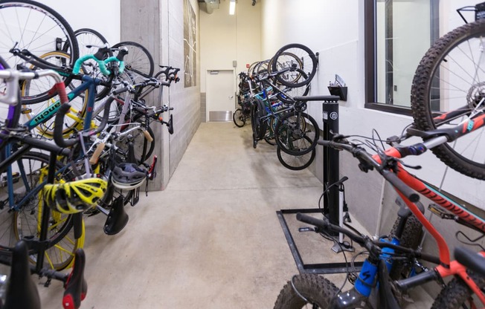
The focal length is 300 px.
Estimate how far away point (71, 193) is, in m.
1.276
